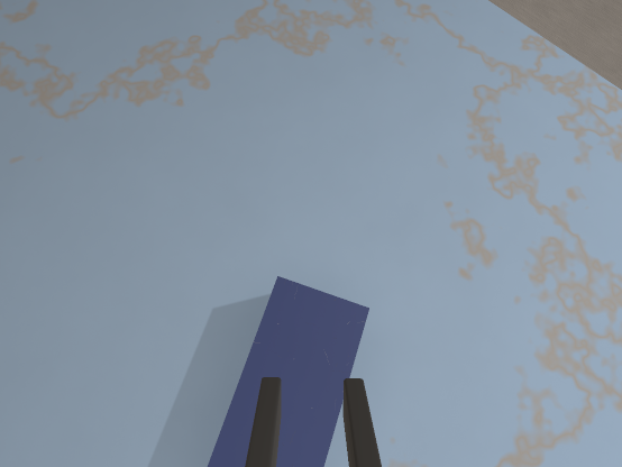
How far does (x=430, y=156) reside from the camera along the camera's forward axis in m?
0.337

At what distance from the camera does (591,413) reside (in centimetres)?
28.5

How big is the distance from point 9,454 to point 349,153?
0.282 metres

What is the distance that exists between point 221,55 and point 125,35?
78 mm

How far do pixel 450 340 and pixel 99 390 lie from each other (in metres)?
0.218

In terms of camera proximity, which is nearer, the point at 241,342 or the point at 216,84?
the point at 241,342

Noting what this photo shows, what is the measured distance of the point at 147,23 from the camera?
14.05 inches

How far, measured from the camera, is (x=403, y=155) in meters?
0.335

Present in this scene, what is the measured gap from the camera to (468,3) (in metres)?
0.390

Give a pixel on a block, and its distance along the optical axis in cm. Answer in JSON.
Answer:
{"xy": [311, 385], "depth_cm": 23.5}

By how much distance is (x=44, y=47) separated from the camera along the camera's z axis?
1.121 ft

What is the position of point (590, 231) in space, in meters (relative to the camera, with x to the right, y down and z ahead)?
(0.198, -0.001, 0.327)

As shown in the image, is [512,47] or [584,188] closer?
[584,188]

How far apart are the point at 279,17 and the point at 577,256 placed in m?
0.290

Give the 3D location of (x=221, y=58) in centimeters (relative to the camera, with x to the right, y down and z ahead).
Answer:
(-7.0, -13.6, 35.1)

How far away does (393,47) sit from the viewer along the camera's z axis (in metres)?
0.368

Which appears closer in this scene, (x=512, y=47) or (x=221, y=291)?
(x=221, y=291)

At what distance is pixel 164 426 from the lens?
0.262 m
